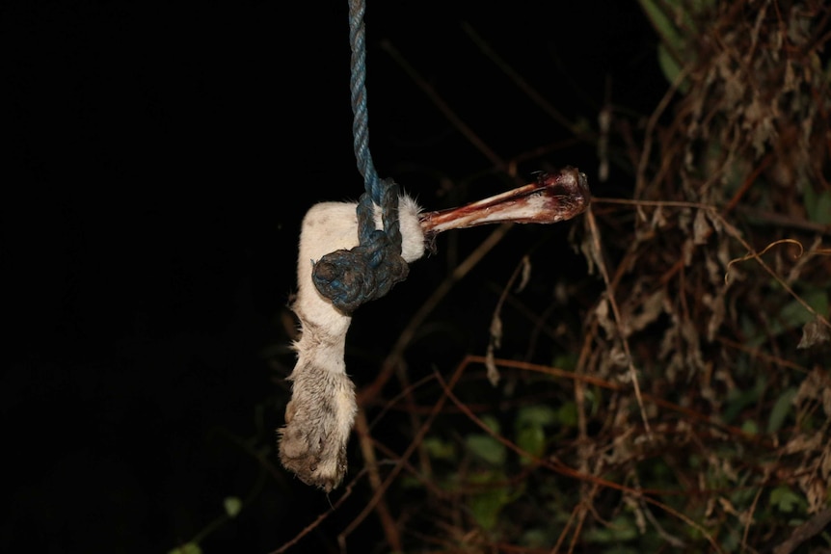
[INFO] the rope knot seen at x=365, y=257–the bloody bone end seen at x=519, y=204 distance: 11.9 cm
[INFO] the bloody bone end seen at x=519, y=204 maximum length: 12.1 cm
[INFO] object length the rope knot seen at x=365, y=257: 9.4 cm
